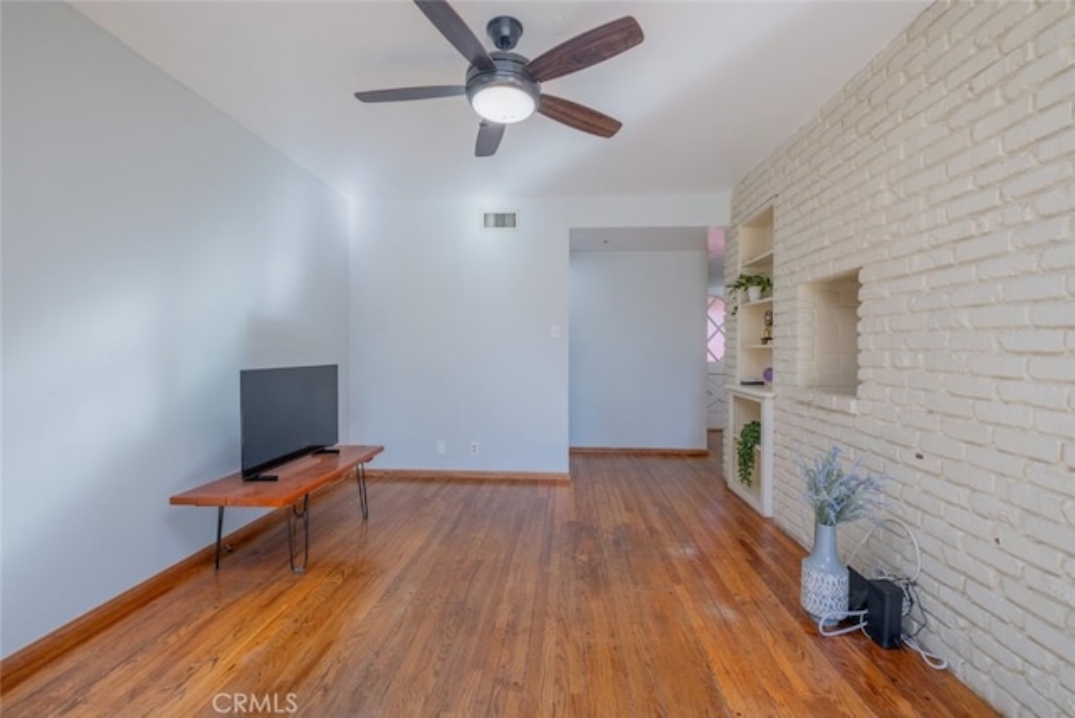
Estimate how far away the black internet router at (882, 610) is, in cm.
186.7
